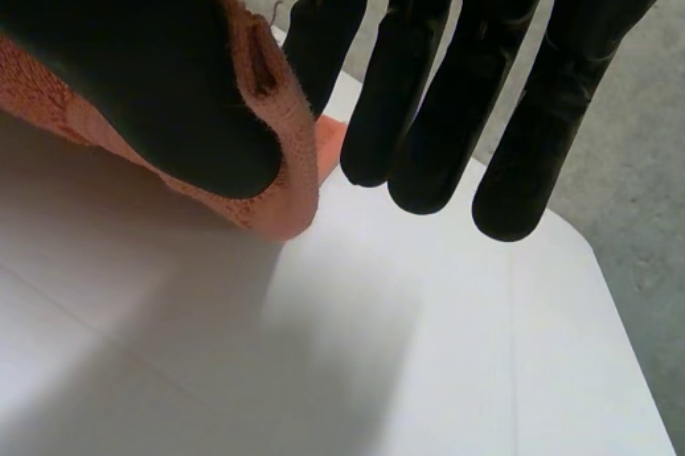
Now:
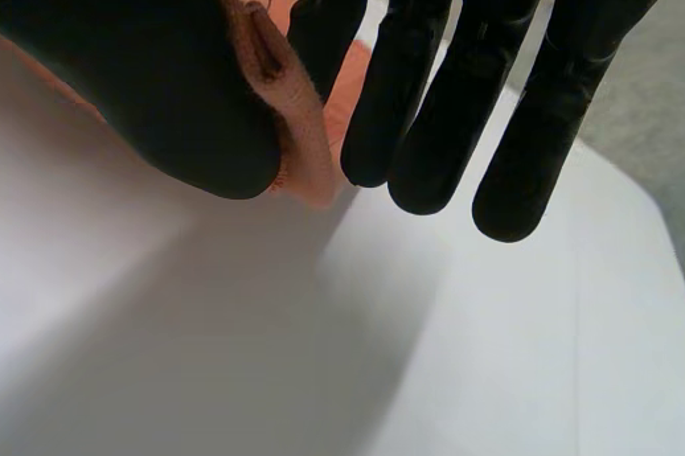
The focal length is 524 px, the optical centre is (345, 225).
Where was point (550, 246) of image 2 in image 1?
[484, 294]
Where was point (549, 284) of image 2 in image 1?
[484, 334]
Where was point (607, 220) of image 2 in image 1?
[541, 262]
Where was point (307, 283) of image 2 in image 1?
[214, 357]
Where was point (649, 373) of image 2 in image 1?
[591, 420]
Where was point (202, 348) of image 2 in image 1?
[81, 445]
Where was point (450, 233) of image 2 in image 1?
[378, 288]
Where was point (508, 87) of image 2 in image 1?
hidden
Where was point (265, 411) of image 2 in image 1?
out of view
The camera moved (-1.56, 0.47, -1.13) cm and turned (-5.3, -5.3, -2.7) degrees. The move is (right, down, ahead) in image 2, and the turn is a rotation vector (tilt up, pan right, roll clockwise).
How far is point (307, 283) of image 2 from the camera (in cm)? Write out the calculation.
Match in image 1: (214, 357)
Lens distortion: small
Corrected for the turn = (214, 357) rotated by (5.3, 5.3, 2.7) degrees = (262, 300)
Shift in x = 262 − 307 = -45 px
Pixels from centre = 262 − 345 = -83 px
Depth = (focal length × move right − pixels from centre × move ahead) ÷ shift = (524 × (-1.56) − (-83) × (-1.13)) ÷ (-45) = (-817.44 − 93.79) ÷ (-45) = -911.23 ÷ (-45) = 20.2 cm
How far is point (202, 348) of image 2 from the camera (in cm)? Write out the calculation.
Match in image 1: (81, 445)
Lens distortion: small
Corrected for the turn = (81, 445) rotated by (5.3, 5.3, 2.7) degrees = (138, 372)
Shift in x = 138 − 202 = -64 px
Pixels from centre = 138 − 345 = -207 px
Depth = (focal length × move right − pixels from centre × move ahead) ÷ shift = (524 × (-1.56) − (-207) × (-1.13)) ÷ (-64) = (-817.44 − 233.91) ÷ (-64) = -1051.35 ÷ (-64) = 16.4 cm
